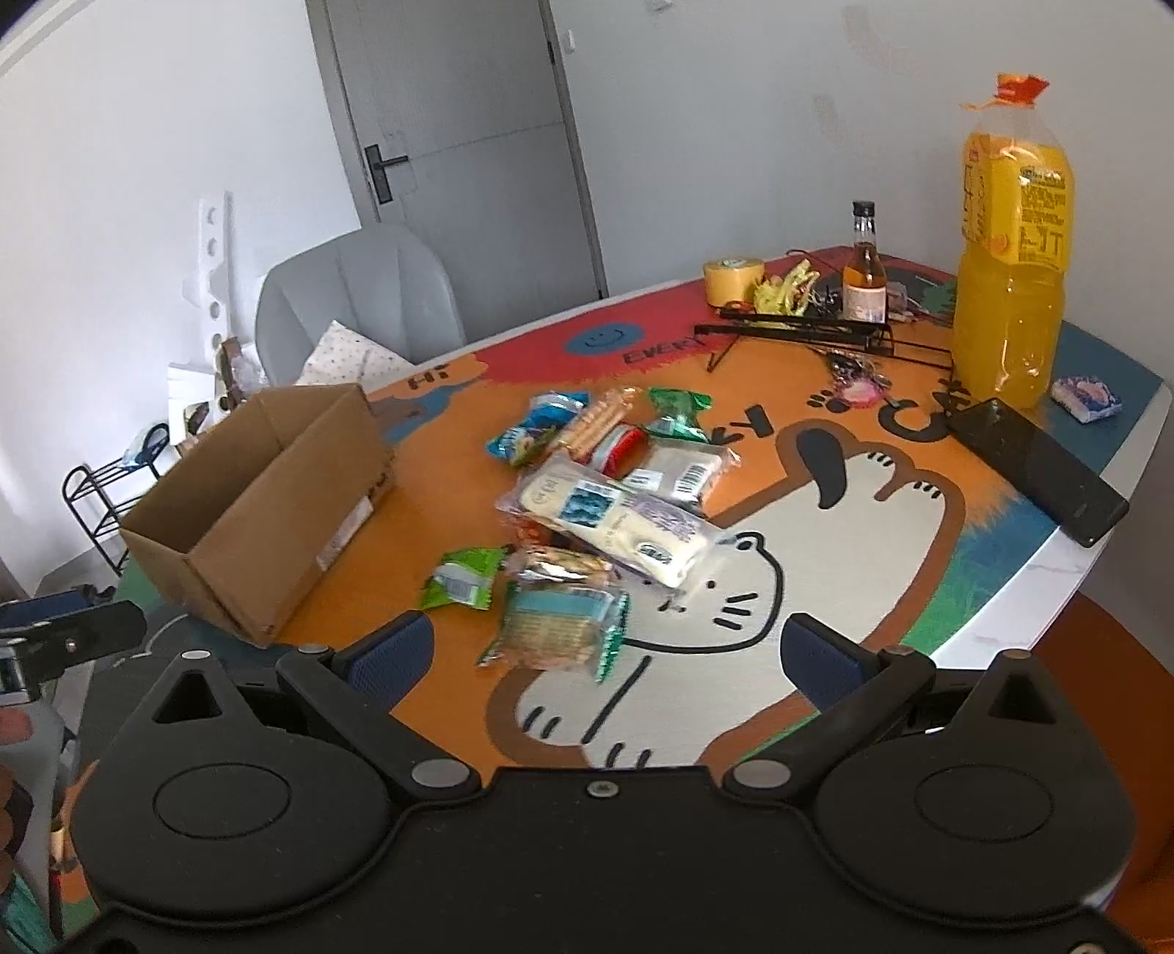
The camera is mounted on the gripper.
<question>Given the blue packet @ column 533, row 430 and the green packet @ column 467, row 580, return the one closer to the camera.</question>
<answer>Weighing the blue packet @ column 533, row 430 against the green packet @ column 467, row 580 for camera distance, the nearer is the green packet.</answer>
<question>Which is farther away in this picture, the black rack @ column 800, row 331 or the black phone @ column 1043, row 470?</question>
<answer>In this photo, of the black rack @ column 800, row 331 and the black phone @ column 1043, row 470, the more distant one is the black rack.</answer>
<question>How broad is the long white packet @ column 617, row 529?</question>
<answer>A gripper closing on the long white packet @ column 617, row 529 needs an opening of about 4.4 centimeters.</answer>
<question>When you look at this picture and think about how far things are from the camera, which would you say is nearer, the big orange juice bottle @ column 1013, row 272 or the yellow tape roll @ column 732, row 281?</question>
<answer>In the comparison between the big orange juice bottle @ column 1013, row 272 and the yellow tape roll @ column 732, row 281, the closer to the camera is the big orange juice bottle.</answer>
